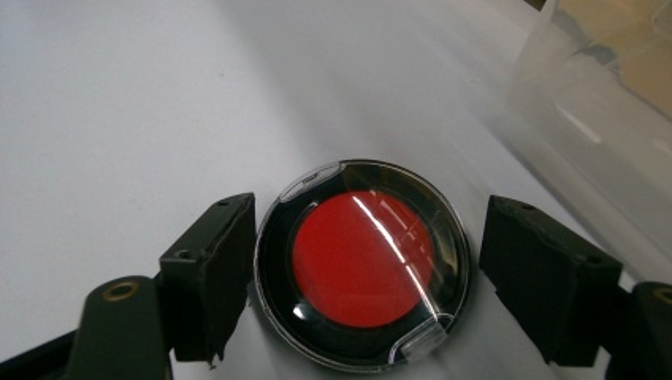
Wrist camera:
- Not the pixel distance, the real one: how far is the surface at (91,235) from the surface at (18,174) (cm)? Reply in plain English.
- The direct distance between the surface at (91,235) and the surface at (18,174) works out to 4.3 cm.
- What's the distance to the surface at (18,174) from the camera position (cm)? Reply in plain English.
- The surface at (18,174) is at a depth of 12.6 cm.
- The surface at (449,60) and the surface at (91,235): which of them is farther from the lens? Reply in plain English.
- Ranking the surface at (449,60) and the surface at (91,235) by depth, the farther comes out as the surface at (449,60).
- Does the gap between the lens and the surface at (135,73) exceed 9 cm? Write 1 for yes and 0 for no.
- 1
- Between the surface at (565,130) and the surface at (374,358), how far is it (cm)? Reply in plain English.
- A straight line from the surface at (374,358) to the surface at (565,130) would be 10.5 cm long.
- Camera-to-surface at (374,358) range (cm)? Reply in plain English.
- Along the camera's viewing axis, the surface at (374,358) is 9.0 cm out.
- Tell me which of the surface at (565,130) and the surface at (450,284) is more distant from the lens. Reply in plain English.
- Given the surface at (565,130) and the surface at (450,284), the farther one from the lens is the surface at (565,130).
